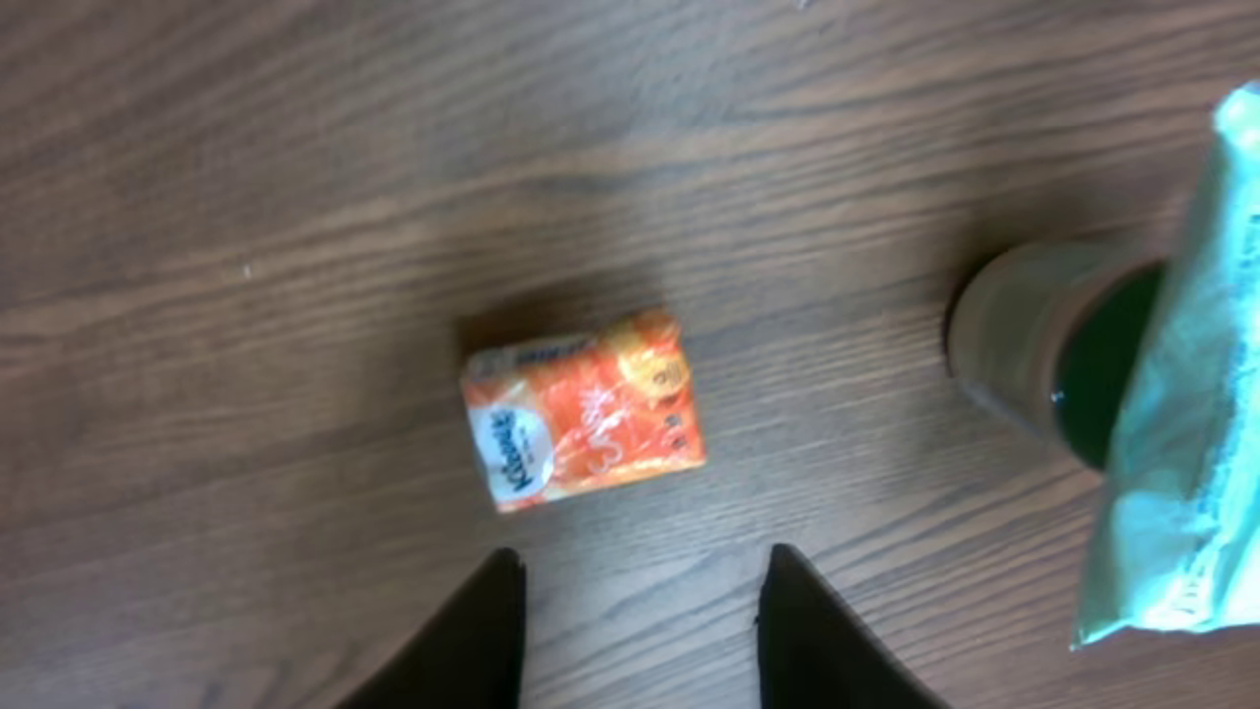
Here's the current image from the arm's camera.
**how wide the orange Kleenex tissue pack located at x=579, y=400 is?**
Looks like 72 millimetres.

